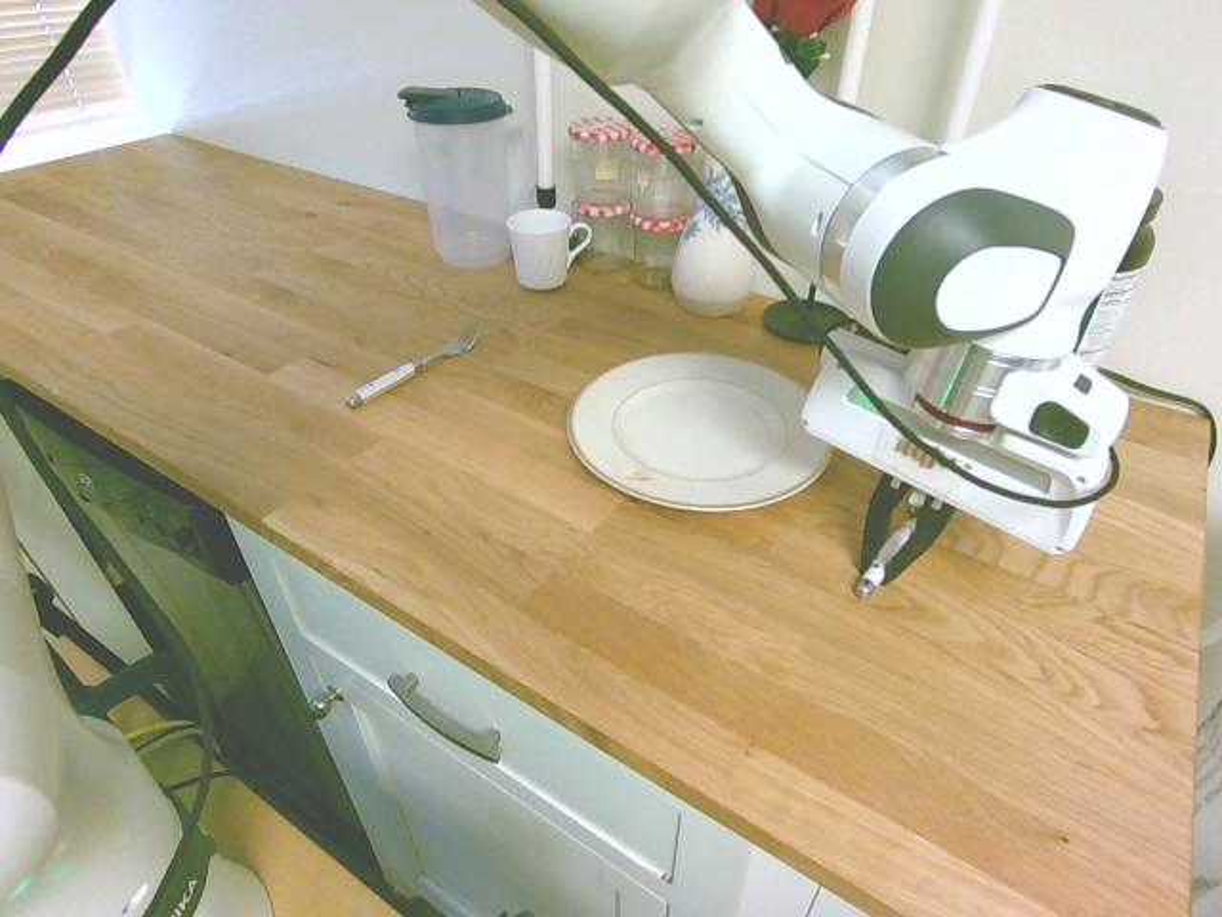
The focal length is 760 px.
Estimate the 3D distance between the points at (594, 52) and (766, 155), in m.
0.19
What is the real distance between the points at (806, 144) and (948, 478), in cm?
23.8
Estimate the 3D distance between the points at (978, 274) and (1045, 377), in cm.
11.6
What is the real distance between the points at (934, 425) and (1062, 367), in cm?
8.4
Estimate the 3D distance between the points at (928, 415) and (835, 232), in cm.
15.8
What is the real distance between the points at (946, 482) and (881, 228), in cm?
21.5
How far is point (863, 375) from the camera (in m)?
0.52
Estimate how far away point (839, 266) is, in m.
0.39
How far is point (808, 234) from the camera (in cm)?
41.3
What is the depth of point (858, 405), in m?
0.53
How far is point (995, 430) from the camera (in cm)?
47.5
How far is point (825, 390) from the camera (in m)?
0.54
